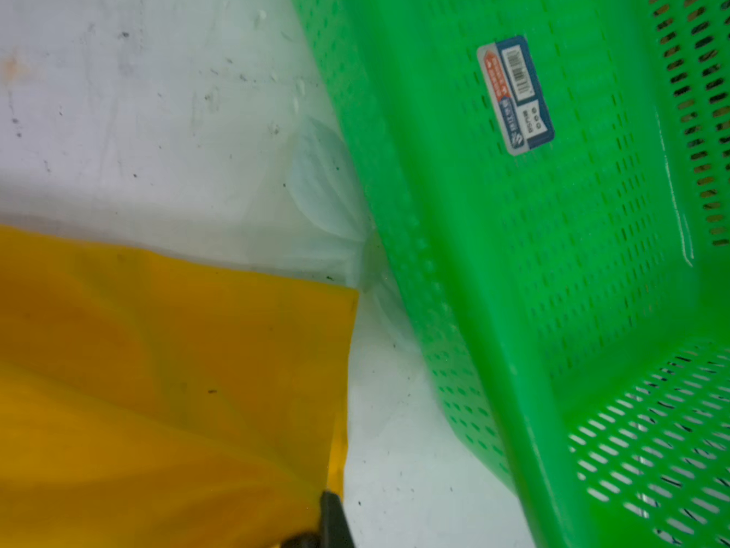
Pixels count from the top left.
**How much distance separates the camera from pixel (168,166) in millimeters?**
Its depth is about 145 mm.

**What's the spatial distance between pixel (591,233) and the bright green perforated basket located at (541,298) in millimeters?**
It's about 50 mm.

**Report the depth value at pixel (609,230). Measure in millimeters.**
The camera is 237 mm from pixel (609,230).

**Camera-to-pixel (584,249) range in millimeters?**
Estimated at 228 mm.

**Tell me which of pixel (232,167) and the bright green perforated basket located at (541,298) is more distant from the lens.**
The more distant is the bright green perforated basket located at (541,298).

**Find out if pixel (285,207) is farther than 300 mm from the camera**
No.

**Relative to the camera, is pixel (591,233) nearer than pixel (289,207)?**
No.

